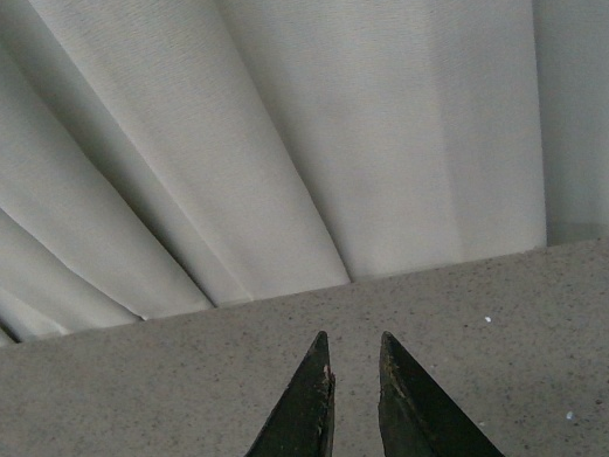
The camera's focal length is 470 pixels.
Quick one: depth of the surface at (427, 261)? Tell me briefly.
About 40.3 centimeters.

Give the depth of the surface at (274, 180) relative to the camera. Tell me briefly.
Estimated at 33.4 centimeters.

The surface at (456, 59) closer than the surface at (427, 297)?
Yes.

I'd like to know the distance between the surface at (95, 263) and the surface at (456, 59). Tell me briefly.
Around 32.1 centimeters.

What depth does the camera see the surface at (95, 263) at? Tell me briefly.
39.5 centimeters, roughly.

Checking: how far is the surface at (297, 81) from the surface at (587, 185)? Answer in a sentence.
It comes to 24.7 centimeters.

